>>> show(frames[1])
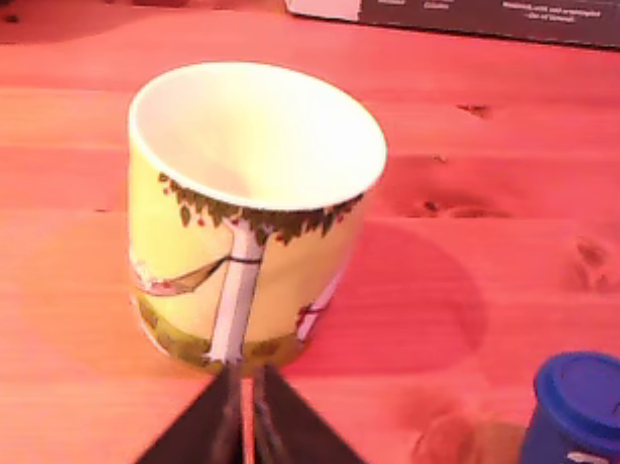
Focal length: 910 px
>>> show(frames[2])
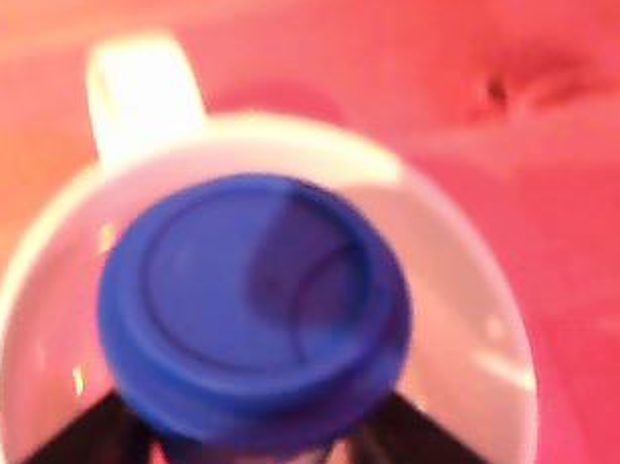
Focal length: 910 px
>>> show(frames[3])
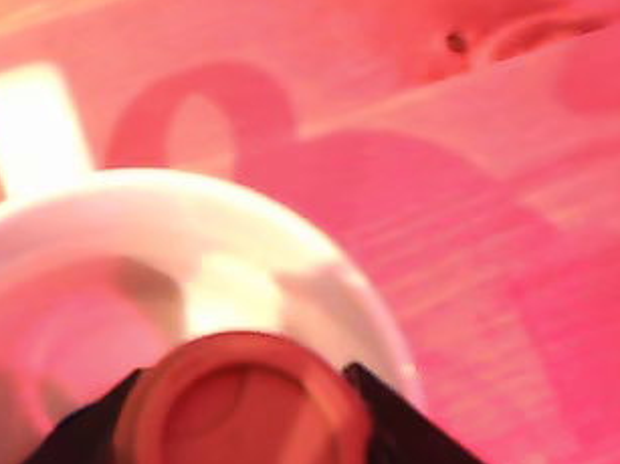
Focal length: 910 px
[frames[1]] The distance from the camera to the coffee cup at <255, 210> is 26cm.
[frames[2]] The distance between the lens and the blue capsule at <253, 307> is 10cm.
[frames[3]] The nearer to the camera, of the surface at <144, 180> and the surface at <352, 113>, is the surface at <144, 180>.
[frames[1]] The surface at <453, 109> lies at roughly 48cm from the camera.
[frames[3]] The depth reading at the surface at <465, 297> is 22cm.
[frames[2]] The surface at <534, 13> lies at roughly 26cm from the camera.
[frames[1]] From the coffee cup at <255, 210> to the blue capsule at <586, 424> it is 11cm.
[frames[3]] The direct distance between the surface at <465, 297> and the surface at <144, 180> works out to 11cm.
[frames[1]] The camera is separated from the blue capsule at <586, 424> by 28cm.
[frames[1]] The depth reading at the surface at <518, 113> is 49cm.
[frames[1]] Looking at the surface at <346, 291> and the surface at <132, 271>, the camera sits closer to the surface at <132, 271>.
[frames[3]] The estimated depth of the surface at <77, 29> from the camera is 22cm.
